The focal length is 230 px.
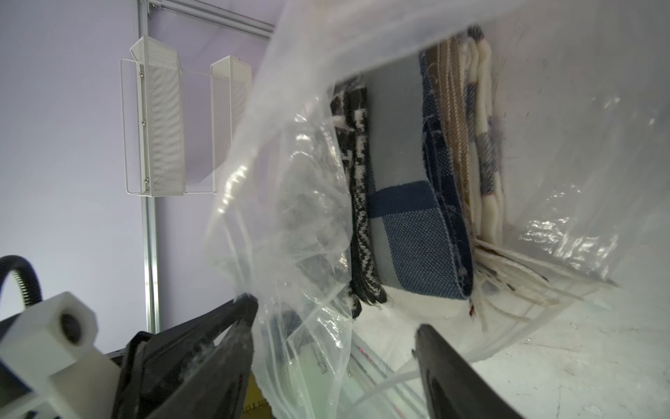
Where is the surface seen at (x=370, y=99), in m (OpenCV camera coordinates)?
(0.037, -0.093, 0.220)

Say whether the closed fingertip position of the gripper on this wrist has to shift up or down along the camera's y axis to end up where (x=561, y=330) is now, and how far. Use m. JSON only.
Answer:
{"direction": "down", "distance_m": 0.040}

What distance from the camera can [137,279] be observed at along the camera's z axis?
2.124 feet

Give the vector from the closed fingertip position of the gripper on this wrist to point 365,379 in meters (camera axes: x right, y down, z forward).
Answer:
(0.062, 0.236, 0.321)

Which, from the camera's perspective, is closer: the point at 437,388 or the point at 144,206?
the point at 437,388

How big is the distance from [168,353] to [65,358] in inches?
2.21

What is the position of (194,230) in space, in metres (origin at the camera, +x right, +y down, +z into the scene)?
(-0.406, 0.069, 0.704)

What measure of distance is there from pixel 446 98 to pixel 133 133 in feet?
2.45

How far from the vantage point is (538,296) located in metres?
0.20

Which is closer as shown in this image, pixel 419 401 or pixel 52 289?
pixel 419 401

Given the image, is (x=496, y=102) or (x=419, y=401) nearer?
(x=496, y=102)

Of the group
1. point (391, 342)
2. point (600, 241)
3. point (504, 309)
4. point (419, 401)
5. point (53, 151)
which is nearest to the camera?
point (600, 241)

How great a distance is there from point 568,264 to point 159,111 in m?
0.75

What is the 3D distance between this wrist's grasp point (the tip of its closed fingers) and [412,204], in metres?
0.13

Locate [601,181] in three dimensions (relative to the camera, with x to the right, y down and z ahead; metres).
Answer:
(0.189, -0.016, 0.163)

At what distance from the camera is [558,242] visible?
0.601ft

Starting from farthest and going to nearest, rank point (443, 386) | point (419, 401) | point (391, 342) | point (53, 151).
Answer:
point (53, 151)
point (391, 342)
point (419, 401)
point (443, 386)

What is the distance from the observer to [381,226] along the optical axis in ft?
0.73

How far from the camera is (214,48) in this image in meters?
0.70

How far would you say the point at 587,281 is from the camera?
0.556 feet

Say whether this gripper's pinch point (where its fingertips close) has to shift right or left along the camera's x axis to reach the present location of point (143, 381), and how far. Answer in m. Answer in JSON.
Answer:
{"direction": "left", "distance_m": 0.128}

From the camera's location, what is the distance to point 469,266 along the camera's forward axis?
0.620ft

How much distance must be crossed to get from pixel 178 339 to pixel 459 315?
0.892 ft

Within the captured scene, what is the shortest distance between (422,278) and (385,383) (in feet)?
0.86

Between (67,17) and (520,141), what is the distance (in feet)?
3.09

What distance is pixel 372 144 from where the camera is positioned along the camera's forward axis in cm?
21.9

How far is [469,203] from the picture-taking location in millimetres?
222
